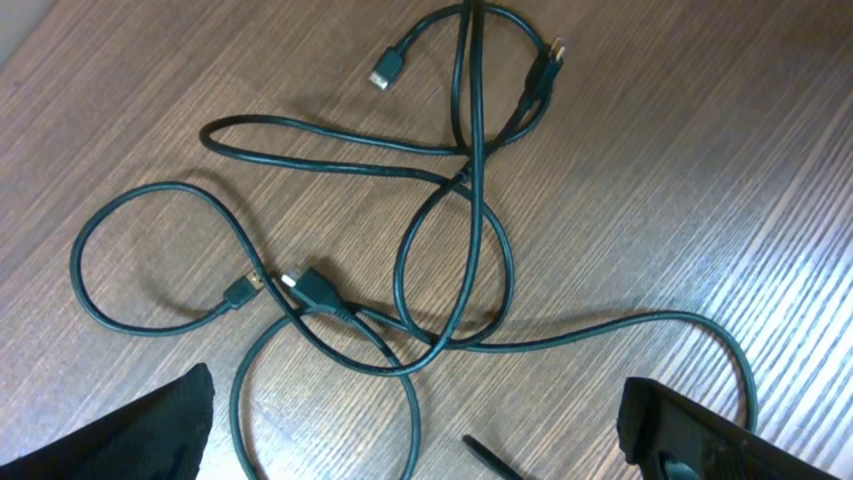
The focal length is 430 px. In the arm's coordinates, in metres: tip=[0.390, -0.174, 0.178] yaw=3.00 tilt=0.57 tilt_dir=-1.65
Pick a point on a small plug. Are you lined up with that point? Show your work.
Small plug: at (389, 66)
Spot straight below the gripper: (435, 333)
Offset right in the picture ≈ -0.032 m
Offset up in the picture ≈ 0.181 m
Picture right, in the arm's axes = (cos(yaw), sin(yaw)) = (cos(3.00), sin(3.00)) = (-0.990, 0.141)
Picture up, in the arm's axes = (-sin(yaw), cos(yaw)) = (-0.141, -0.990)
Move = offset right · picture right + offset up · picture up = -0.032 · (-0.990, 0.141) + 0.181 · (-0.141, -0.990) = (0.006, -0.184) m
Goal = tip + move = (0.390, -0.174) + (0.006, -0.184) = (0.396, -0.358) m
Distance to move = √(0.006² + (-0.184)²) = 0.184 m
Lined up (within 0.02 m)? 0.184 ≥ 0.02, so no
